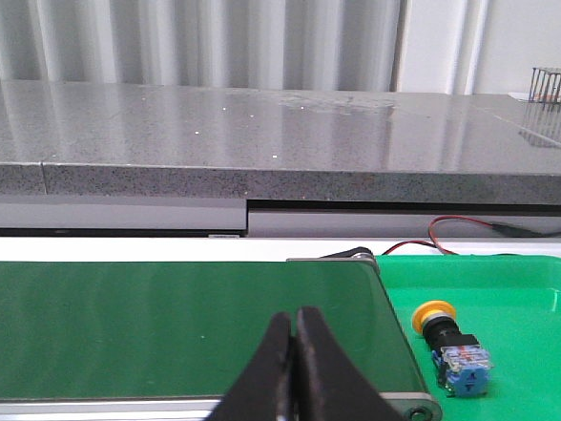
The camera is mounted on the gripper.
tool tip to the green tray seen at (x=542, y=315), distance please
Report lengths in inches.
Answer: 16.0
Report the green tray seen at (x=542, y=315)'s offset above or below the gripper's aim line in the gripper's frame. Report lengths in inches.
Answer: down 6.7
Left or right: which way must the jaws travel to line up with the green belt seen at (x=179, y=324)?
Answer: left
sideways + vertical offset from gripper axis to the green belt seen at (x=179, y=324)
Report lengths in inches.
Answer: left 3.1 and down 4.1
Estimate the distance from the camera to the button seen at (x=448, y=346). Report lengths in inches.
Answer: 13.9
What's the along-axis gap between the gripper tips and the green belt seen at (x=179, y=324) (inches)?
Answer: 6.7
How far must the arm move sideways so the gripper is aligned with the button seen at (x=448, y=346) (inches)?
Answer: right 4.5
